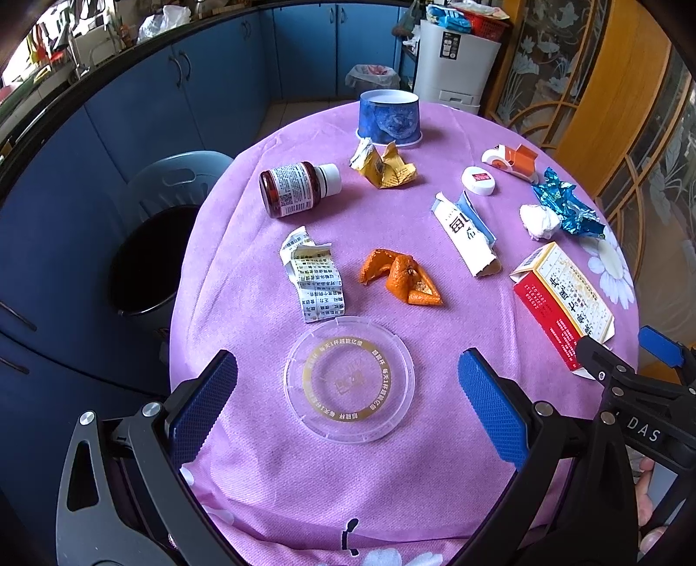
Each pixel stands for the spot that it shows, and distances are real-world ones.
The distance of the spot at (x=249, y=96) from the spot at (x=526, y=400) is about 156 centimeters.
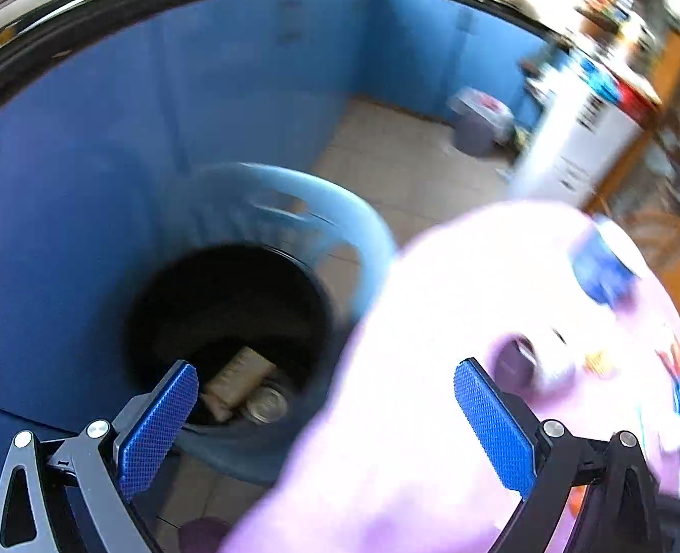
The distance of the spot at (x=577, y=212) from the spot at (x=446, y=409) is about 33 centimeters.
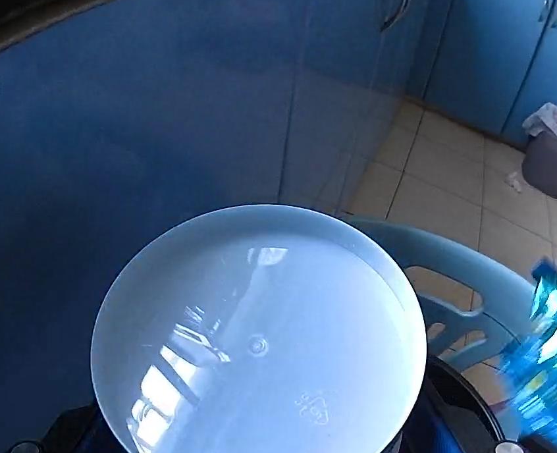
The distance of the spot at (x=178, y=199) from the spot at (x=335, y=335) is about 12 centimeters.
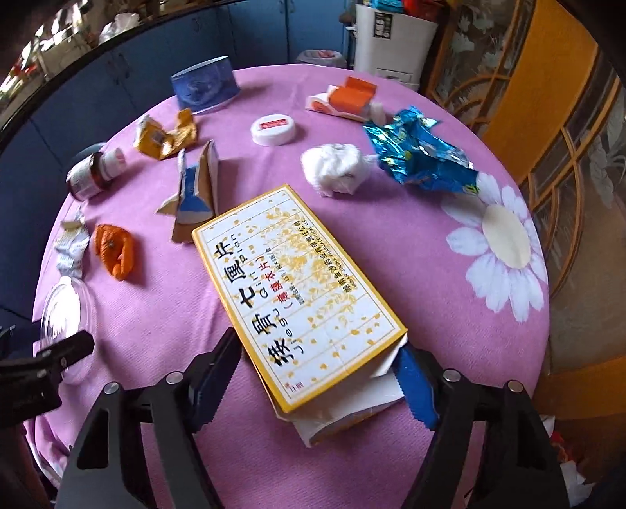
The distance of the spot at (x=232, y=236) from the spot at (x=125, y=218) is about 14 centimeters.
